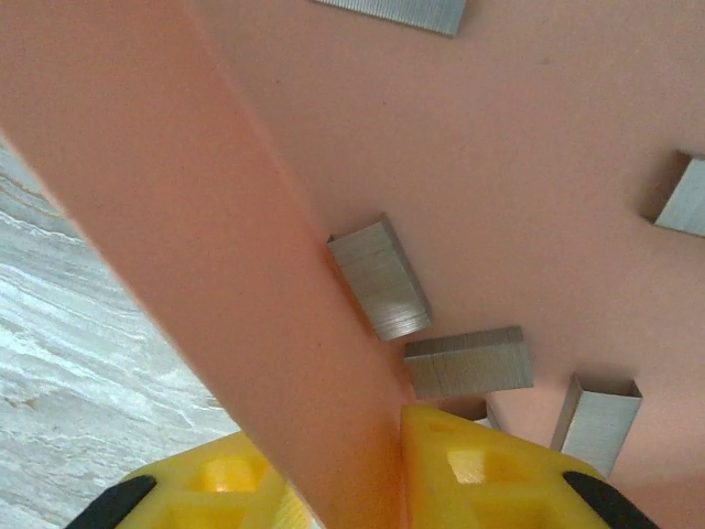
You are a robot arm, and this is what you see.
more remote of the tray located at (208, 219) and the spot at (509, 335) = The spot at (509, 335).
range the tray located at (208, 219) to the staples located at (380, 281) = 3.7 cm.
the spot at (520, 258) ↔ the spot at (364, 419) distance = 4.3 cm.
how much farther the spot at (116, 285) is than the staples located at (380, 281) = 2.4 cm.
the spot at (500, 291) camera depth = 8.9 cm.
